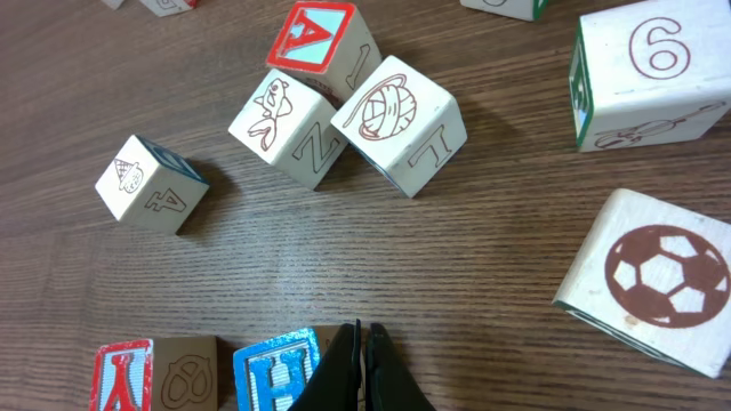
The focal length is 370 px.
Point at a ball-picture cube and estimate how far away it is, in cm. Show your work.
Position in the image: (645, 284)
Edges: (632, 345), (698, 213)
Size in the image = √((698 - 632)² + (345 - 213)²) = 148 px
Physical size ≈ 3.1 cm
Depth = focal length × physical size / size in the image = 370 × 3.1 / 148 = 7.8 cm
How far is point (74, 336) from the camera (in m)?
0.188
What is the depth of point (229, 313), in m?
0.155
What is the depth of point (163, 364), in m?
0.126
